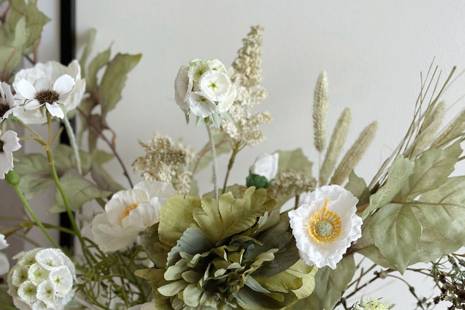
**Question:** Find the true width of the dried bunny tail grass @ x=320, y=111. [inches]
**Answer:** 0.6 inches

